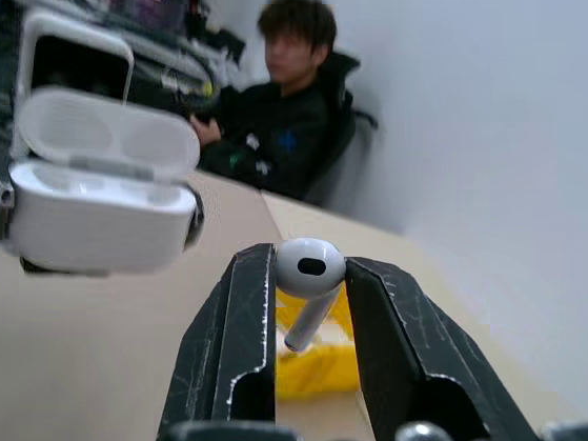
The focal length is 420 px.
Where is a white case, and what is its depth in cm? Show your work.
Location: (102, 207)
Opposite edges: (93, 271), (114, 100)
Span in pixels = sqrt((114 - 93)^2 + (271 - 100)^2) = 172 px
Real span ≈ 5.1 cm
Distance from the camera = focal length * real span / span in pixels = 420 * 5.1 / 172 = 12.5 cm
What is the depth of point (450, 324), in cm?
6.7
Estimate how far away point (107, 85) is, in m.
0.193
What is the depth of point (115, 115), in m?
0.120
